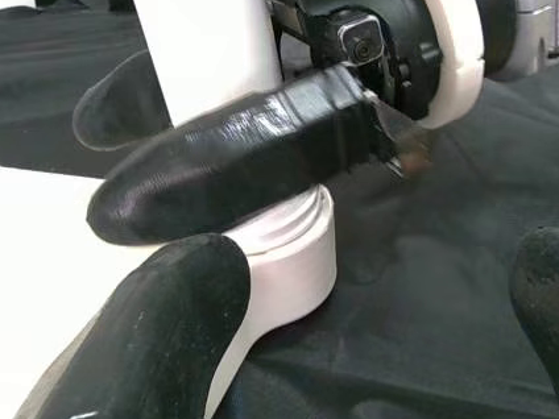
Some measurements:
**Tell me the distance from the viewpoint to pixel (520, 297). Tell me briefly.**
The range from the camera to pixel (520, 297) is 9.4 cm.

**Find out if pixel (488, 260) is farther than 30 cm from the camera
True or false?**
false

**Find how much deeper pixel (8, 1) is than pixel (206, 328) in this image. Tell me briefly.**
Compared with pixel (206, 328), pixel (8, 1) is farther from the lens by 54.6 cm.

**If you measured straight from pixel (174, 301) to pixel (288, 65) with a ruler, what would you get? Tell me briefly.**
The distance from pixel (174, 301) to pixel (288, 65) is 9.9 cm.

**Could you tell me how far apart pixel (488, 260) and pixel (404, 21) really are? Tell me briefly.**
In the real scene, pixel (488, 260) and pixel (404, 21) are separated by 9.0 cm, point to point.

**I'd like to know the distance between pixel (8, 1) and pixel (520, 297). Tell me briefly.**
The vector from pixel (8, 1) to pixel (520, 297) has a length of 67.9 cm.

**Looking at this photo, is pixel (288, 65) or pixel (174, 301) farther from where the picture was taken? Tell me briefly.**
Of pixel (288, 65) and pixel (174, 301), the more distant from the viewpoint is pixel (288, 65).

**what depth is pixel (404, 21) at
Tell me briefly.**
Pixel (404, 21) appears at a camera distance of 14.2 cm.

